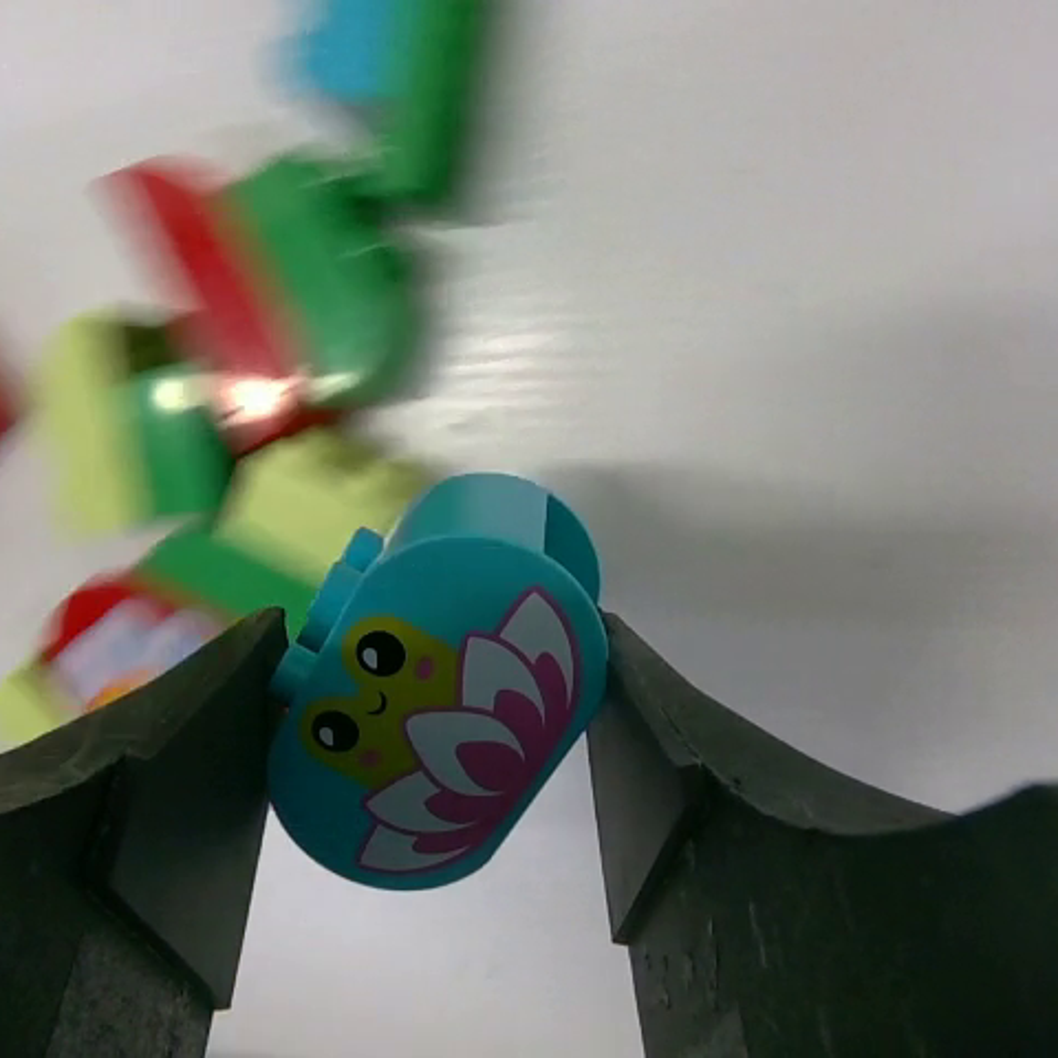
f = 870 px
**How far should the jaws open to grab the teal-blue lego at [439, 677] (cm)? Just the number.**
4.1

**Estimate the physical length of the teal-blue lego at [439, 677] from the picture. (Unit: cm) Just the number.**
6.9

